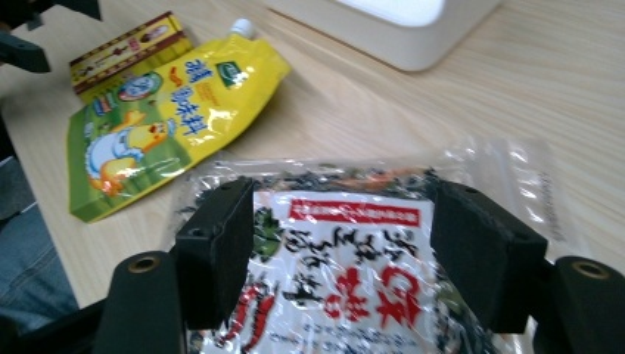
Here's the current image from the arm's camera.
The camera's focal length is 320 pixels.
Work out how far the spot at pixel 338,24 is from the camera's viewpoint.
The camera is 27.4 cm from the spot at pixel 338,24.

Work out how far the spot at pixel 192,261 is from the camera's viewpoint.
The camera is 6.8 cm from the spot at pixel 192,261.

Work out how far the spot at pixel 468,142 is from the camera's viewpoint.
The camera is 21.7 cm from the spot at pixel 468,142.

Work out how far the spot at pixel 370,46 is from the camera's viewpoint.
The camera is 26.4 cm from the spot at pixel 370,46.

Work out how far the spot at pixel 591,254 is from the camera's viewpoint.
The camera is 16.8 cm from the spot at pixel 591,254.

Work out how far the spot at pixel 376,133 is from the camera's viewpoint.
The camera is 23.7 cm from the spot at pixel 376,133.

